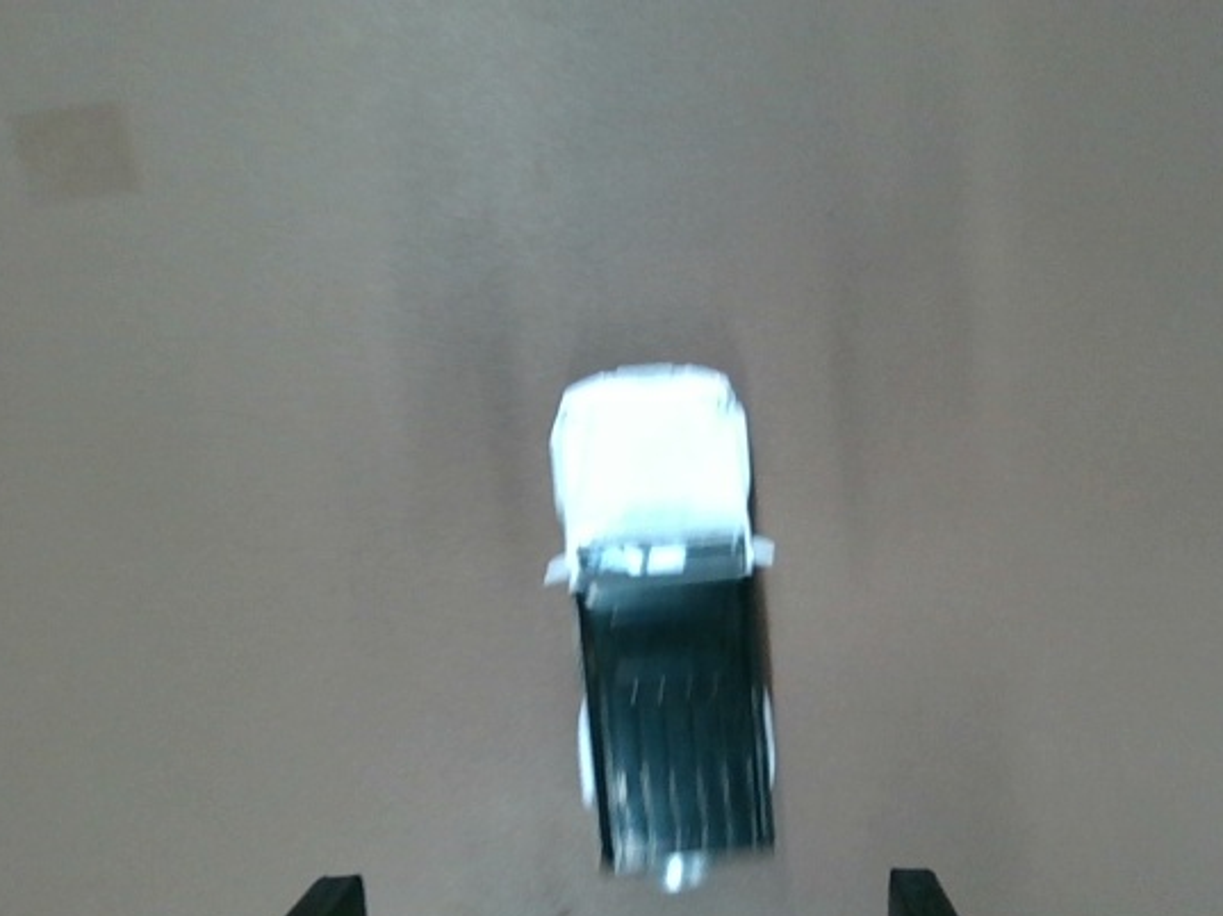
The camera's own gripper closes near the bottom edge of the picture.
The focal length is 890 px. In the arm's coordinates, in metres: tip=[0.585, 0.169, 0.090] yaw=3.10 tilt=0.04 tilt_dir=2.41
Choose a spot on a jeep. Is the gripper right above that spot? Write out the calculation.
Jeep: pixel (663, 664)
Where the gripper would land: (640, 773)
Gap right in the image ≈ 0.007 m
Gap up in the image ≈ 0.027 m
Image right, in the arm's axes = (cos(yaw), sin(yaw)) = (cos(3.10), sin(3.10)) = (-0.999, 0.042)
Image up, in the arm's axes = (-sin(yaw), cos(yaw)) = (-0.042, -0.999)
Move = gap right * image right + gap up * image up = 0.007 * (-0.999, 0.042) + 0.027 * (-0.042, -0.999) = (-0.008, -0.027) m
New position = tip + move = (0.585, 0.169) + (-0.008, -0.027) = (0.577, 0.142) m
Length of the move = sqrt((-0.008)^2 + (-0.027)^2) = 0.028 m
Lined up (within 0.02 m)? 0.028 >= 0.02, so no
